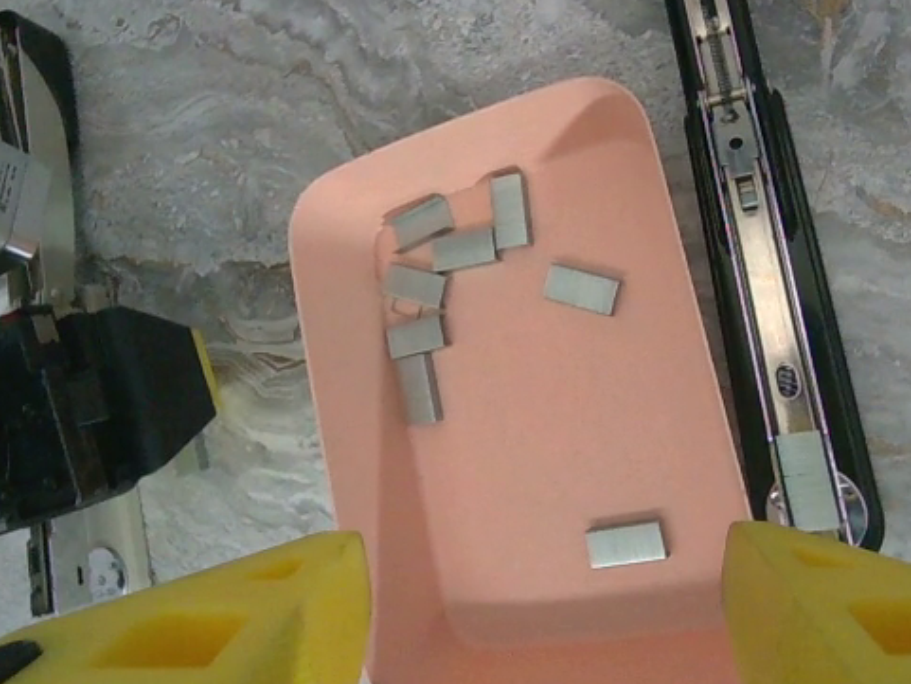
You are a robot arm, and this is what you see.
Prompt: does the gripper need to shift left to line up with the shallow pink tray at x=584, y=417
(yes/no)
Response: no

Prompt: Would the shallow pink tray remain out ahead of the end effector after it moves 70 millimetres forward? (yes/no)
Response: yes

